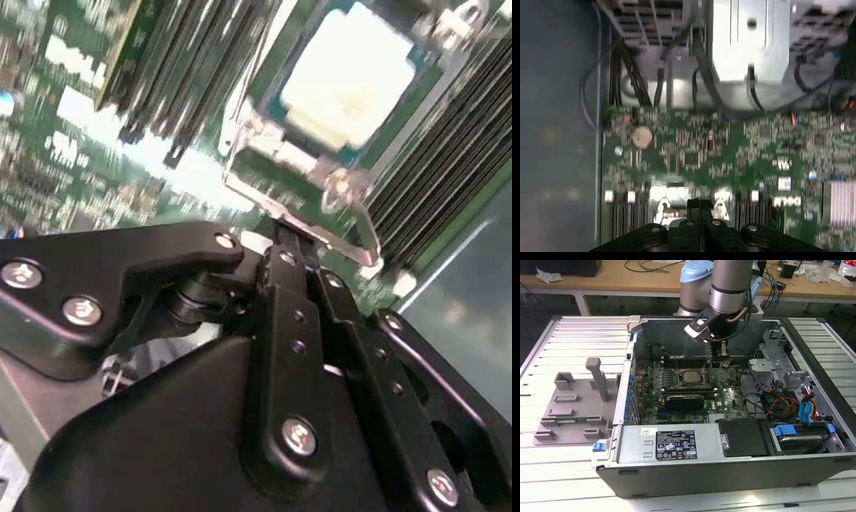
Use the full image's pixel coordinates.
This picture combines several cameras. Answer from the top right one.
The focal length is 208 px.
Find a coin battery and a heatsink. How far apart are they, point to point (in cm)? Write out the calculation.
Coin battery: pixel (642, 136), depth ≈ 20.2 cm
Heatsink: pixel (840, 201), depth ≈ 20.6 cm
Gap across the image ≈ 20.9 cm
Depth gap = 20.6 − 20.2 = 0.4 cm
Straight-line distance = √(gap across the image² + depth gap²) = √(20.9² + 0.4²) = 20.9 cm
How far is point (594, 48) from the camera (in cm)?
18.7
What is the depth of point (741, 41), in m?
0.127
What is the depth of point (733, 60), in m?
0.127
